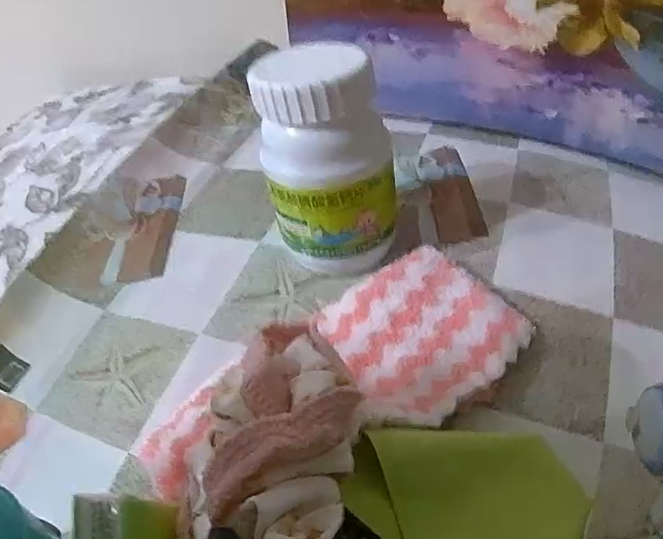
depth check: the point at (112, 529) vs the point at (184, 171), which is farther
Looks like the point at (184, 171).

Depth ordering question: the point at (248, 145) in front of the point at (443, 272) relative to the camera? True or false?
False

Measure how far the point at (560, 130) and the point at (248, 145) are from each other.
The distance is about 8.5 inches.

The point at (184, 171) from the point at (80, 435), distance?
approx 7.7 inches

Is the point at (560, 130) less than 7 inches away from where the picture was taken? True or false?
False

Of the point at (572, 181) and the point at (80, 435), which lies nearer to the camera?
The point at (80, 435), by the look of it.

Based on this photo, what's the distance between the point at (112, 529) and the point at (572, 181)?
Close to 12.0 inches.

